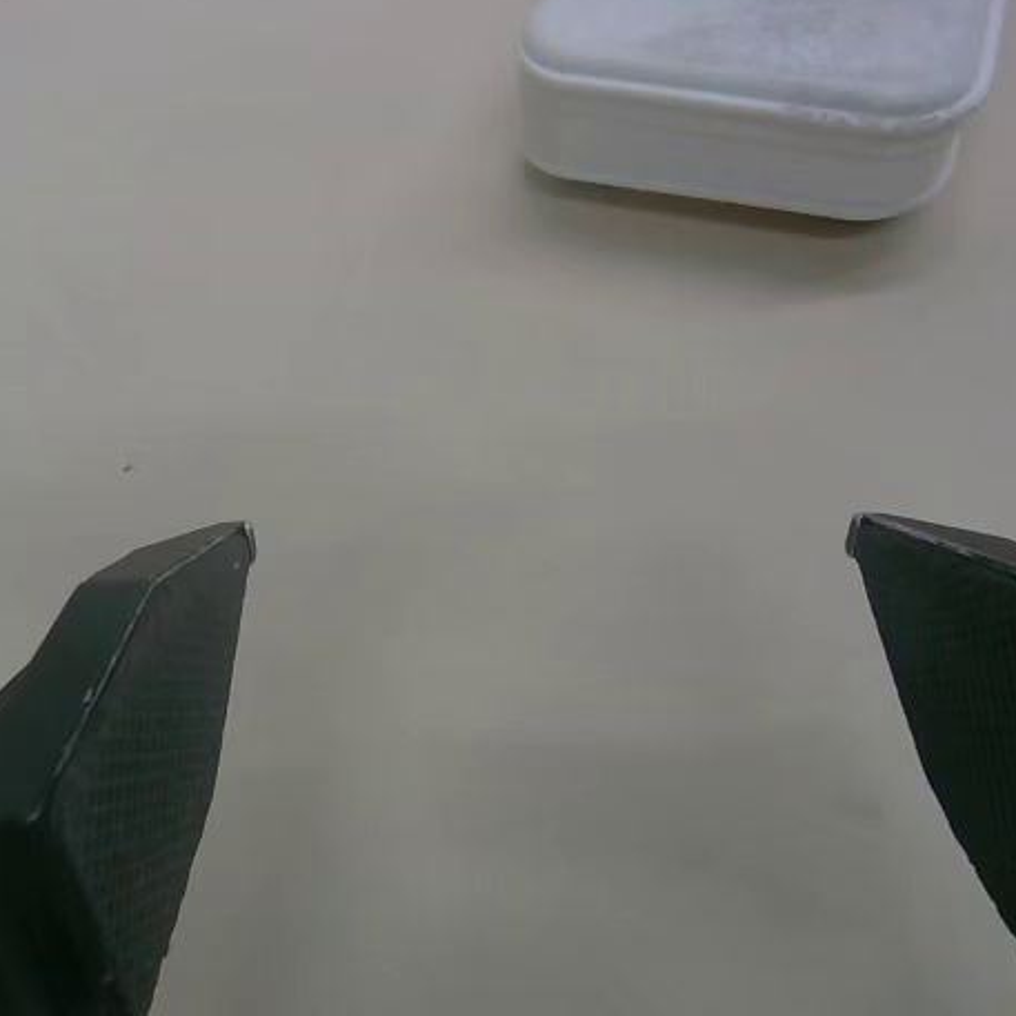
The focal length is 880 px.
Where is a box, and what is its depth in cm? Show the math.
Pixel: (765, 50)
Endpoints: (521, 85), (990, 85)
Span in pixels = 990 - 521 = 469 px
Physical span ≈ 7.8 cm
Distance = focal length × physical span / span in pixels = 880 × 7.8 / 469 = 14.6 cm
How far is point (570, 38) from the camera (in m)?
0.156
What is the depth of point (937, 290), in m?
0.158
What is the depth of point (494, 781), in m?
0.107
